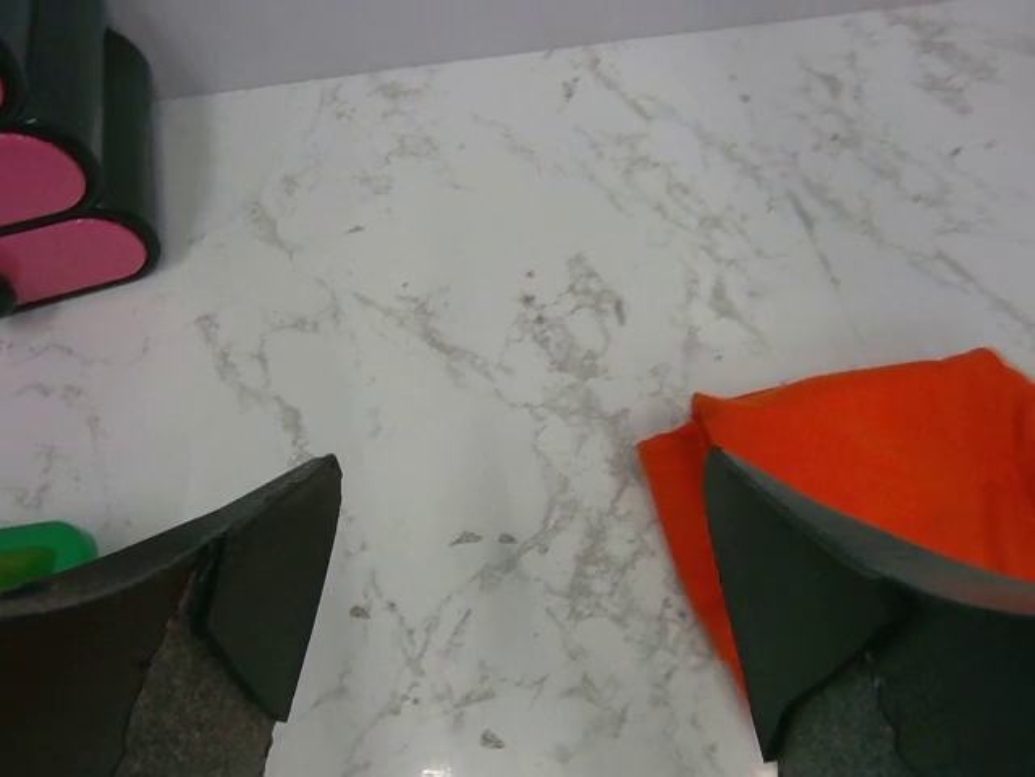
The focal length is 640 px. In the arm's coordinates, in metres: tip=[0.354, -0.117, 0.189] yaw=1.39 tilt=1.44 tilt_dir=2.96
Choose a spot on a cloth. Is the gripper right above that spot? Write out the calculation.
Cloth: at (917, 449)
Going straight down, the gripper lands at: (538, 628)
Gap right in the image ~ 0.179 m
Gap up in the image ~ 0.067 m
Image right, in the arm's axes = (cos(yaw), sin(yaw)) = (cos(1.39), sin(1.39)) = (0.180, 0.984)
Image up, in the arm's axes = (-sin(yaw), cos(yaw)) = (-0.984, 0.180)
Move = gap right * image right + gap up * image up = 0.179 * (0.180, 0.984) + 0.067 * (-0.984, 0.180) = (-0.034, 0.188) m
Target = tip + move = (0.354, -0.117) + (-0.034, 0.188) = (0.320, 0.071) m
Length of the move = sqrt((-0.034)**2 + 0.188**2) = 0.191 m
Lined up (within 0.02 m)? 0.191 >= 0.02, so no
